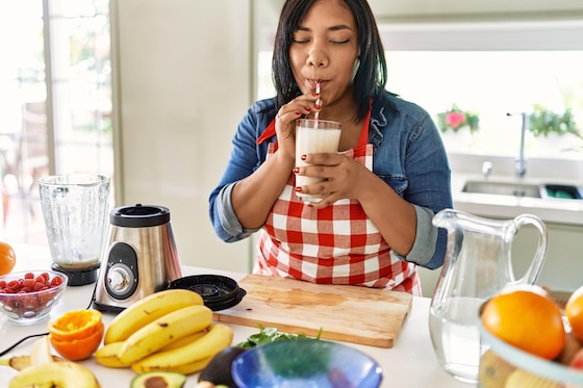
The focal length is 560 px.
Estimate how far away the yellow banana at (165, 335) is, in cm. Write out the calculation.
Edge pixels: (117, 355), (210, 310)
Real size ≈ 15.9 cm
Apparent size = √((210 − 117)² + (355 − 310)²) = 103 px
Distance from the camera = focal length × real size / apparent size = 560 × 15.9 / 103 = 86.4 cm
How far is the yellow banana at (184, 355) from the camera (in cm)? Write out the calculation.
Edge pixels: (136, 373), (230, 328)
Real size ≈ 15.8 cm
Apparent size = √((230 − 136)² + (373 − 328)²) = 104 px
Distance from the camera = focal length × real size / apparent size = 560 × 15.8 / 104 = 85.1 cm
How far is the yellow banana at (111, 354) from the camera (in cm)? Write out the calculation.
Edge pixels: (94, 354), (129, 365)
Real size ≈ 5.8 cm
Apparent size = √((129 − 94)² + (365 − 354)²) = 37 px
Distance from the camera = focal length × real size / apparent size = 560 × 5.8 / 37 = 87.8 cm
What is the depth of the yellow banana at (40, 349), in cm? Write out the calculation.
Edge pixels: (43, 336), (43, 364)
Real size ≈ 4.3 cm
Apparent size = 364 − 336 = 28 px
Distance from the camera = focal length × real size / apparent size = 560 × 4.3 / 28 = 86.0 cm
